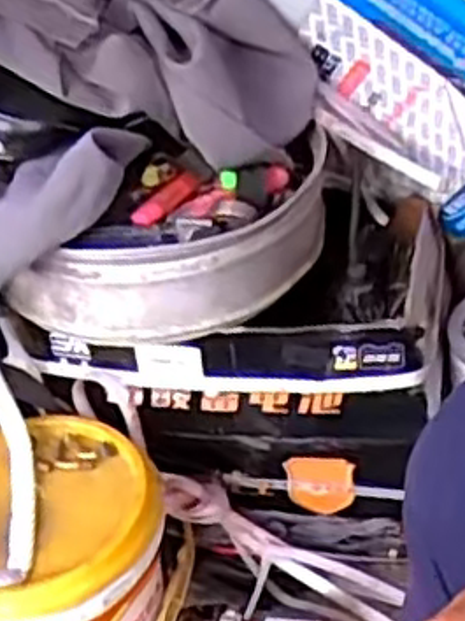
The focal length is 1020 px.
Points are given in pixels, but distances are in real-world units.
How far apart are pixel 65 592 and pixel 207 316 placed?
0.208 metres

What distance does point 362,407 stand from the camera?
757 millimetres

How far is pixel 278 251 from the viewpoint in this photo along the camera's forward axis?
2.310 ft

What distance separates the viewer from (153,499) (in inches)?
27.67

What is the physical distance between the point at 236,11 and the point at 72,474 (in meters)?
0.337

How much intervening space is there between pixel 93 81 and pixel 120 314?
0.481 feet

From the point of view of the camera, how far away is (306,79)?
2.493 feet

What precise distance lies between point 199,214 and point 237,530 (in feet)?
0.841

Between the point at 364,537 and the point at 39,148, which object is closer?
the point at 39,148

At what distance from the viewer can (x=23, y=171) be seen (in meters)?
0.681

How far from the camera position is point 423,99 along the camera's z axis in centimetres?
74.0

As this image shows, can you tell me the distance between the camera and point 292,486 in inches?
32.35

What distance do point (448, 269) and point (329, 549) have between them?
25.7 centimetres

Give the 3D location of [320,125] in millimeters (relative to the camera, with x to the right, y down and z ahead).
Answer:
(64, -132, 767)

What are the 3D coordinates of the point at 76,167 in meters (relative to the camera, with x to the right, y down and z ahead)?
(-0.094, -0.084, 0.639)

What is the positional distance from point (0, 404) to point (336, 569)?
0.279m

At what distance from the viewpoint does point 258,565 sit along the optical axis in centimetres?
79.6

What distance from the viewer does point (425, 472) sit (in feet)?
1.142

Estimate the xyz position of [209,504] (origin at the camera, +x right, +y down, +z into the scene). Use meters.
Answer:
(-0.018, 0.152, 0.789)
